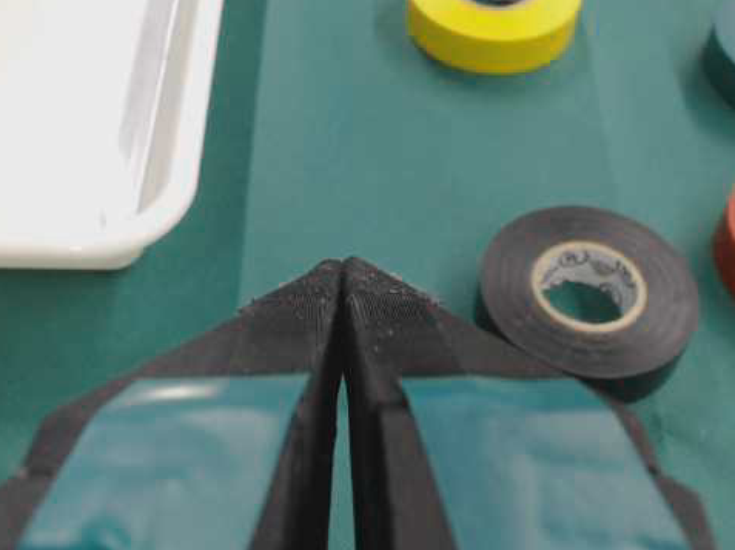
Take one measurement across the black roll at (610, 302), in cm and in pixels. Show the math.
Actual span ≈ 6.8 cm
Edge pixels: (492, 243), (688, 341)
Span in pixels = √((688 − 492)² + (341 − 243)²) = 219 px
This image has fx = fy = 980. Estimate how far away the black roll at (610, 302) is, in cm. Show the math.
Distance = focal length × actual span / span in pixels = 980 × 6.8 / 219 = 30.4 cm
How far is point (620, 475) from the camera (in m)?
0.076
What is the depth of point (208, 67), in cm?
35.1
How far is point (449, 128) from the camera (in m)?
0.388
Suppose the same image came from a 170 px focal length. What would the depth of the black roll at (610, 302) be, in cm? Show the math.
Distance = focal length × actual span / span in pixels = 170 × 6.8 / 219 = 5.3 cm
